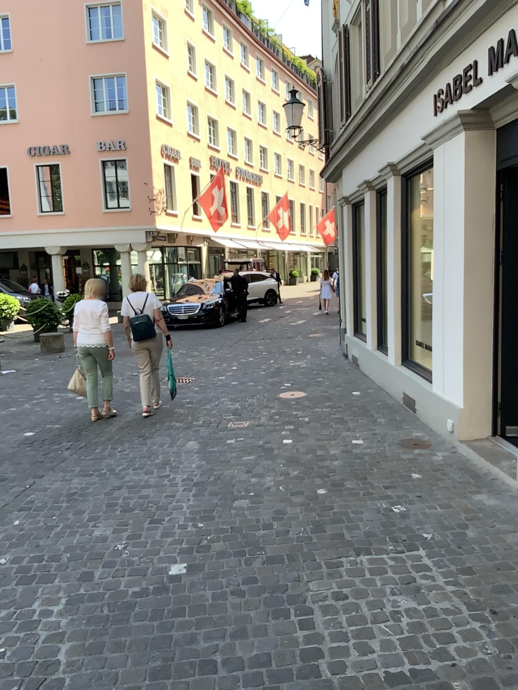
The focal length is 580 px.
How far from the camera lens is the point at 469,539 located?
3.20 metres

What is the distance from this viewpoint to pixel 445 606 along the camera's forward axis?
2613mm

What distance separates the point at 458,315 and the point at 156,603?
10.6ft

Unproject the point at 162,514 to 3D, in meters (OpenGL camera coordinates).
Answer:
(-0.65, -1.13, -3.81)

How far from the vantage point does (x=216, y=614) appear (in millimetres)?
2674

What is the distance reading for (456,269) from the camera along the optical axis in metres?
4.75

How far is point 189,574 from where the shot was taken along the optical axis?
3039 millimetres

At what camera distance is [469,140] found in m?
4.45

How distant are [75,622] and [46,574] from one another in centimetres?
54

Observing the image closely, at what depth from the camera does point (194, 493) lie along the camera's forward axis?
13.6ft

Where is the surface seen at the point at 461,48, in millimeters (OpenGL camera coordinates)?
(1491, 2183, -4281)

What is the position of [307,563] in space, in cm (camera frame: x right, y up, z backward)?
(25, -117, -307)

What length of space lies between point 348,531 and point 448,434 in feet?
6.42

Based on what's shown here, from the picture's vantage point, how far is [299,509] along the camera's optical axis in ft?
12.3

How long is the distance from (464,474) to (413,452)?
1.92 ft

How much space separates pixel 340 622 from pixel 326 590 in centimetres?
25

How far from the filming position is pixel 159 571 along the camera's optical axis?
3092 mm
